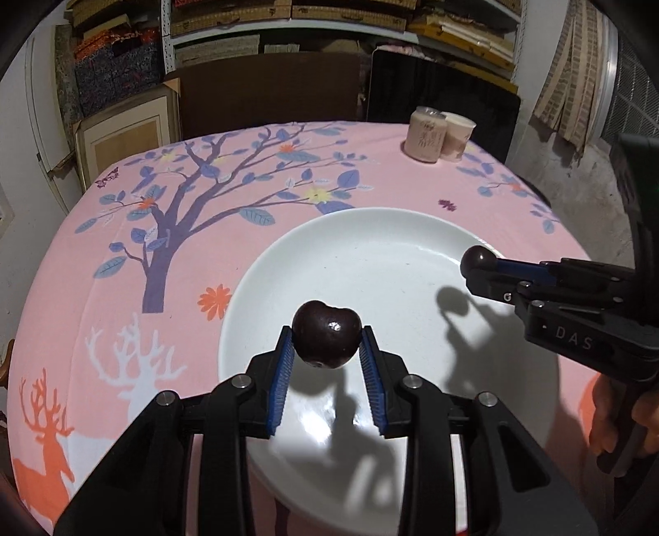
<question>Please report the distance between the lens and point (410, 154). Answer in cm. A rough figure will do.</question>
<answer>about 39 cm</answer>
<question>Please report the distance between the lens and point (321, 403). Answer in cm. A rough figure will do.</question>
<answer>about 14 cm</answer>
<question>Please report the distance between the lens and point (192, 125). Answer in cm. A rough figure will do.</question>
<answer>about 90 cm</answer>
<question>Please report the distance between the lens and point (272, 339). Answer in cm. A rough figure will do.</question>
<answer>about 16 cm</answer>
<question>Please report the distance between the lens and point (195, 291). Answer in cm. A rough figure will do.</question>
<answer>about 20 cm</answer>
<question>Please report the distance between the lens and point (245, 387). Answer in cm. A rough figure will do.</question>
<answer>about 7 cm</answer>
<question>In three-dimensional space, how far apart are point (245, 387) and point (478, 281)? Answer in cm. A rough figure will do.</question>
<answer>about 15 cm</answer>
